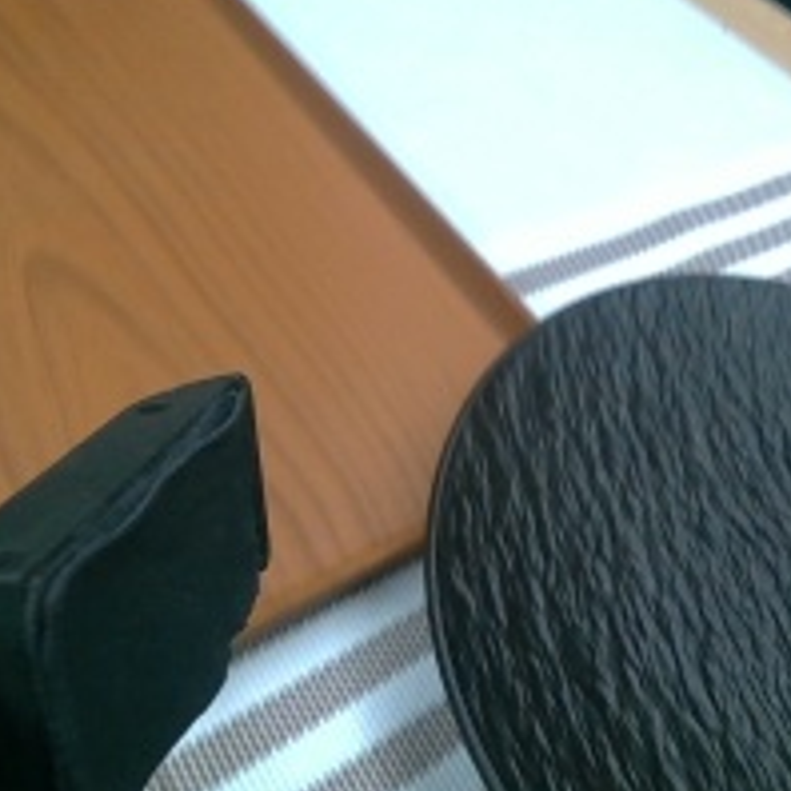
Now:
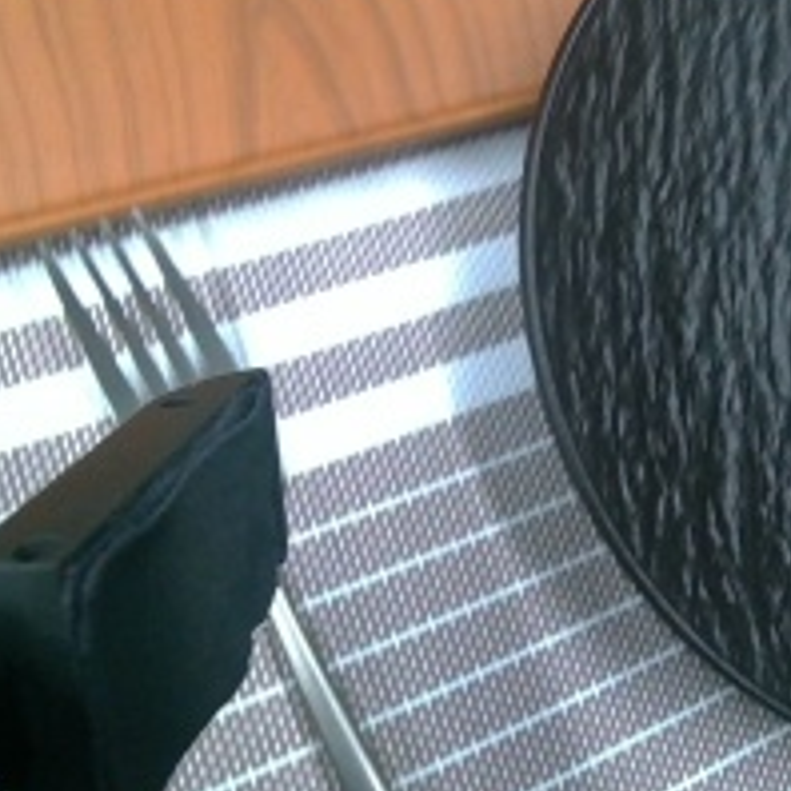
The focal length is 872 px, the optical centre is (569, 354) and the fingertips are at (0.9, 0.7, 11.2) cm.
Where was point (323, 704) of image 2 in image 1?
out of view
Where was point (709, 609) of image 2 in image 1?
out of view
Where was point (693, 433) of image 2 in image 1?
[641, 789]
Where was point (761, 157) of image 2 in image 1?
[625, 528]
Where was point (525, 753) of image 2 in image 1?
out of view
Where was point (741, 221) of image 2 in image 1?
[625, 585]
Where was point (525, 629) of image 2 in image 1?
out of view
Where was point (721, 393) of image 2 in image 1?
[655, 743]
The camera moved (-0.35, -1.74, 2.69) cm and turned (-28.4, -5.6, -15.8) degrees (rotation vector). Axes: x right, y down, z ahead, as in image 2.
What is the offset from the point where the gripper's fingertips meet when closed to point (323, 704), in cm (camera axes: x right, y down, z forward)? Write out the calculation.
Same point in image 1: out of view, so can't triangulate
Depth ≈ 16.7 cm
Right of the camera = (x − centre x) × depth ÷ focal length = (323 − 569) × 16.7 ÷ 872 = -4.7 cm
Down from the camera = (y − centre y) × depth ÷ focal length = (704 − 354) × 16.7 ÷ 872 = 6.7 cm
From the fingertips = (right, down, depth) − fingertips = (-4.7, 6.7, 16.7) − (0.9, 0.7, 11.2) = (-5.6, 6.0, 5.5) cm
Would closing now pinch that exact spot? no
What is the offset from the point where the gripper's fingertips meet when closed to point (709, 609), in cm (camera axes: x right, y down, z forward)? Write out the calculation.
Same point in image 1: out of view, so can't triangulate
Depth ≈ 16.8 cm
Right of the camera = (x − centre x) × depth ÷ focal length = (709 − 569) × 16.8 ÷ 872 = 2.7 cm
Down from the camera = (y − centre y) × depth ÷ focal length = (609 − 354) × 16.8 ÷ 872 = 4.9 cm
From the fingertips = (right, down, depth) − fingertips = (2.7, 4.9, 16.8) − (0.9, 0.7, 11.2) = (1.8, 4.2, 5.6) cm
Would closing now pinch that exact spot? no
